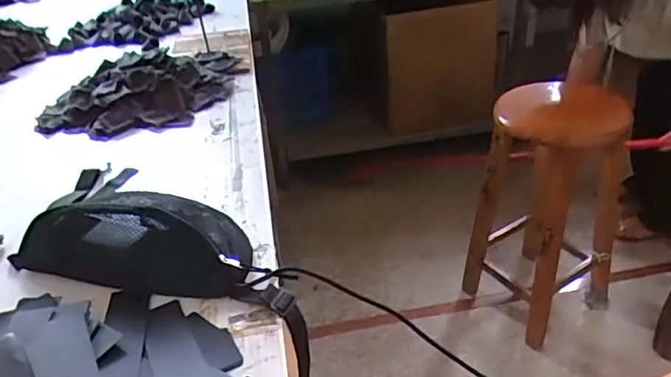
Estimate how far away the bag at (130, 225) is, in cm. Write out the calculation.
Edge pixels: (34, 219), (251, 263)
Physical span ≈ 26.5 cm
Span in the image = √((251 − 34)² + (263 − 219)²) = 221 px
Focal length ≈ 540 px
Distance = focal length × physical span ÷ span in the image = 540 × 26.5 ÷ 221 = 64.8 cm
